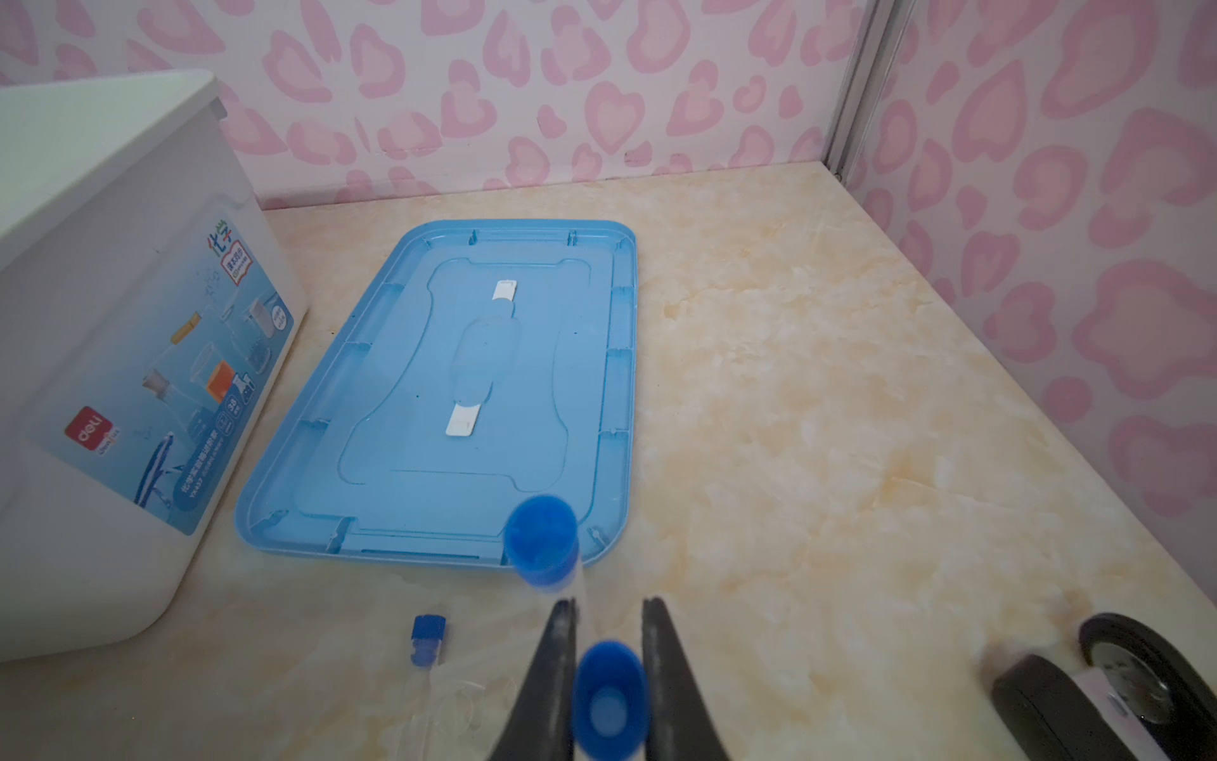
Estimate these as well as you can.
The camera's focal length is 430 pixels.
Q: Standing equally far from each, which of the blue cap @ <542, 527> or the blue lid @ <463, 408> would call for the longer focal length to fill the shot?
a: the blue lid b: the blue cap
A: b: the blue cap
Q: Were both items moved onto the same ray from the camera without changing their distances, which would be the occluder, the blue cap @ <542, 527> or the blue lid?
a: the blue lid b: the blue cap
A: b: the blue cap
Q: If pixel size alone were used to judge real size, would that method underestimate or overestimate the blue cap @ <542, 527> relative to the blue lid?
a: overestimate b: underestimate
A: a: overestimate
Q: If an opening were sized for the blue cap @ <542, 527> but the blue lid needed to pass through, would it be too wide or too narrow?
a: too wide b: too narrow
A: b: too narrow
Q: Scanning the photo from top to bottom, do you reach the blue lid after the blue cap @ <542, 527>?
a: yes b: no
A: b: no
Q: In a NumPy image array indexed as img[row, col] with row 0 at the top, is the row index of the blue lid larger than that of the blue cap @ <542, 527>?
a: no b: yes
A: a: no
